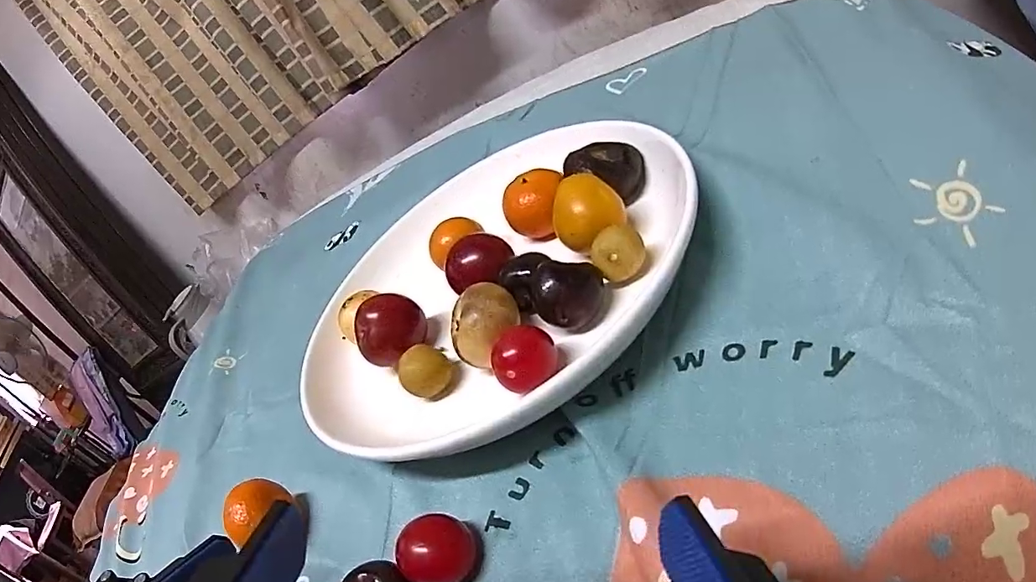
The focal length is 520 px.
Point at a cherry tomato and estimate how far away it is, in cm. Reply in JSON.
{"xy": [523, 355], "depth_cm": 20.6}
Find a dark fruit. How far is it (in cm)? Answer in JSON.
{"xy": [616, 162], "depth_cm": 26.0}
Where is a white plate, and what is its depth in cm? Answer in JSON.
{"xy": [355, 404], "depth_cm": 29.0}
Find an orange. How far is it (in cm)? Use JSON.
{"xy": [527, 200], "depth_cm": 28.0}
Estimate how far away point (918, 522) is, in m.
0.100
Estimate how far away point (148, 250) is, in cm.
145.3
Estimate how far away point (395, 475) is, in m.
0.248
